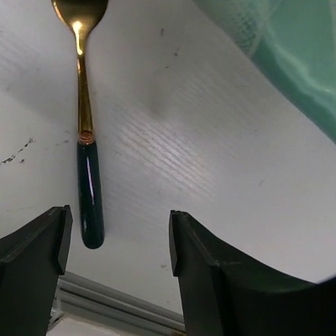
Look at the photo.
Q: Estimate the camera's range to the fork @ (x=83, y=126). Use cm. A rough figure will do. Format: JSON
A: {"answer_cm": 16}
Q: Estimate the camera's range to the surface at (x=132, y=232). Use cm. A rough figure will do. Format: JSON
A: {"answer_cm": 22}
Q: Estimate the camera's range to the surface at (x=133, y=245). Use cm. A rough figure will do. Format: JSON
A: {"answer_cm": 23}
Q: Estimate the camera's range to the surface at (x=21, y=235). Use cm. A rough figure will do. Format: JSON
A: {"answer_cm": 10}
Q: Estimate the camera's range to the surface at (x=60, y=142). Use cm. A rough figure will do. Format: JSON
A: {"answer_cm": 17}
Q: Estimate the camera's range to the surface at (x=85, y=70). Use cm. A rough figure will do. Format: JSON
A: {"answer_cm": 15}
